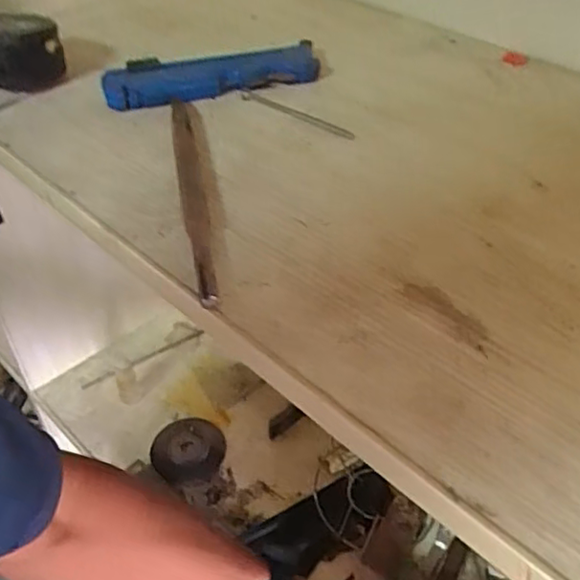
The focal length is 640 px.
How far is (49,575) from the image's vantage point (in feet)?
1.37

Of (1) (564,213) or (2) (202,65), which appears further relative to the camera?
(2) (202,65)

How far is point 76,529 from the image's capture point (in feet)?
1.37

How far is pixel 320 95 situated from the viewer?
19.93 inches

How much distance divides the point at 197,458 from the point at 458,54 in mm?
533

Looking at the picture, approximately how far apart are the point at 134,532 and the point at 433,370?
0.26 metres

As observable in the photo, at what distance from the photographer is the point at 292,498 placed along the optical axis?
2.423ft

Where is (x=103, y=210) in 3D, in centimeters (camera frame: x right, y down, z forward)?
(-11.2, -4.8, 38.5)

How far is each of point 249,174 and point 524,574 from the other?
284mm

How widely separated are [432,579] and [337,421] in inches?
18.97

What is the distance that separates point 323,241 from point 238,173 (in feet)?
0.30

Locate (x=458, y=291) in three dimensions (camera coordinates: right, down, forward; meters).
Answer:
(0.088, 0.001, 0.334)

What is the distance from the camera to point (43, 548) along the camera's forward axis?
1.350 ft

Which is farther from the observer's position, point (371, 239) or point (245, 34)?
point (245, 34)

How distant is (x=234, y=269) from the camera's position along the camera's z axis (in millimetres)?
344

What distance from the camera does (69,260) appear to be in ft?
2.87

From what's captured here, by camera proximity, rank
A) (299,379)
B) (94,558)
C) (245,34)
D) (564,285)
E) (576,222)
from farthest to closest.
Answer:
(245,34)
(94,558)
(576,222)
(564,285)
(299,379)

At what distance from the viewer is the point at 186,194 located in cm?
39.2

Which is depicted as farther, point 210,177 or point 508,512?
point 210,177

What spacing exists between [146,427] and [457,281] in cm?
57.4

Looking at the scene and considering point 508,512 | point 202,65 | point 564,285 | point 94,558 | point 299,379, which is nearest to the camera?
point 508,512

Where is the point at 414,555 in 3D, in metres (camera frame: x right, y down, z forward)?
(0.133, 0.283, 0.679)

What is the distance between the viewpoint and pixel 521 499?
244 millimetres
